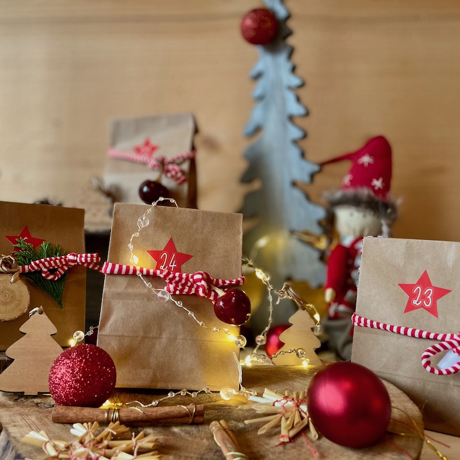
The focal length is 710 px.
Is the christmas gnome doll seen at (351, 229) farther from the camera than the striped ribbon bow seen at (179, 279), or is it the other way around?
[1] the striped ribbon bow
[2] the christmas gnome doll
2
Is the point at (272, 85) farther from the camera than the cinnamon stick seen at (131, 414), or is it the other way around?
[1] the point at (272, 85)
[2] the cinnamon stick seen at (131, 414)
1
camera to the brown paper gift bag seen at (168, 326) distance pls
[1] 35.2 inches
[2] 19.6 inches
2
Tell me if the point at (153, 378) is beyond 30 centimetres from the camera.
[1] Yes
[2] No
1
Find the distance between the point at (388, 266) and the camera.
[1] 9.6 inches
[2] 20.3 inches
2
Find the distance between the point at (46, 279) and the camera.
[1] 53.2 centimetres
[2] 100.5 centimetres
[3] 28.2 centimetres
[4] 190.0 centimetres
1
